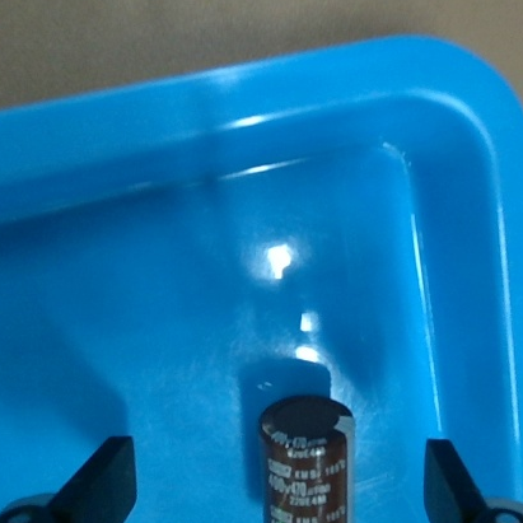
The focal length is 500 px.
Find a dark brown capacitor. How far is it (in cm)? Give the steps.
Location: (309, 490)
Edge pixels: (265, 484), (351, 484)
Size in the image = 351 - 265 = 86 px
Physical size ≈ 2.6 cm
Depth = focal length * physical size / size in the image = 500 * 2.6 / 86 = 15.1 cm
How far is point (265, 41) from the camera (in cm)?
13.7
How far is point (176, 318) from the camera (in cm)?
14.9
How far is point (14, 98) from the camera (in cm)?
12.7
